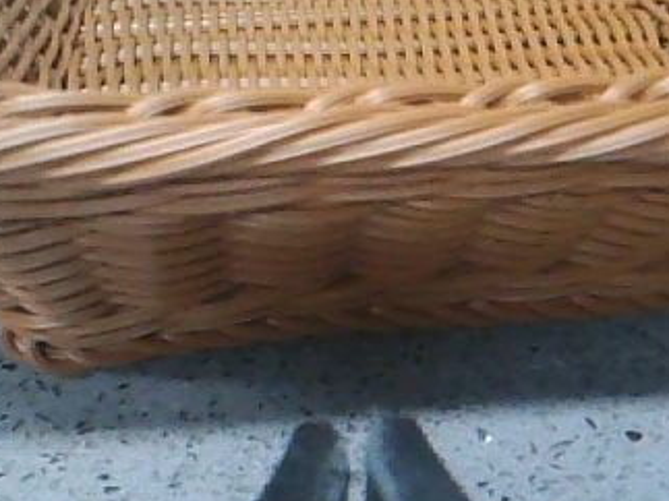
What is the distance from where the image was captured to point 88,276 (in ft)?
0.564

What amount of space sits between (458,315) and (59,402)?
3.07 inches

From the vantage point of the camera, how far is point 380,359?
0.658ft

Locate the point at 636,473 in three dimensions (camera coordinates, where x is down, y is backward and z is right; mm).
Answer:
(39, -177, 53)

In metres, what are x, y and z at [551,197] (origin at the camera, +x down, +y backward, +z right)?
(-0.008, -0.164, 0.035)

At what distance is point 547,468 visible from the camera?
0.178 m

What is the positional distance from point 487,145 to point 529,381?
6.4cm

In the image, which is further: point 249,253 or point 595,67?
point 595,67

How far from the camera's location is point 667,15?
0.300m

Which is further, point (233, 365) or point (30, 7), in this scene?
point (30, 7)

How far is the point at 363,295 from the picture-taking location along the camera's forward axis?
0.628ft

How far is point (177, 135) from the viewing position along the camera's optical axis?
0.145 m

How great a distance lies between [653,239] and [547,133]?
4.4 centimetres

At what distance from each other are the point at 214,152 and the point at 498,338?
0.085m

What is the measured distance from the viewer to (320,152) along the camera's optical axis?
0.147 m

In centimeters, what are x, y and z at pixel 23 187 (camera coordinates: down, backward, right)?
(-0.9, -14.6, -4.4)

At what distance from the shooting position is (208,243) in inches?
6.52

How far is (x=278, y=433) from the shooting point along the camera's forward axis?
184mm

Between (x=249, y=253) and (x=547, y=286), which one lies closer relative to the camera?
(x=249, y=253)

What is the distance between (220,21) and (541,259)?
0.158 metres

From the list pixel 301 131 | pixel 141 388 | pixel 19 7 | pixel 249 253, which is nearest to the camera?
pixel 301 131

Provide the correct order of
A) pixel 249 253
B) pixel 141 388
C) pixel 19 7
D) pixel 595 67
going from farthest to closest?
pixel 595 67 → pixel 19 7 → pixel 141 388 → pixel 249 253

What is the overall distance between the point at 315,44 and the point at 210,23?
35 mm
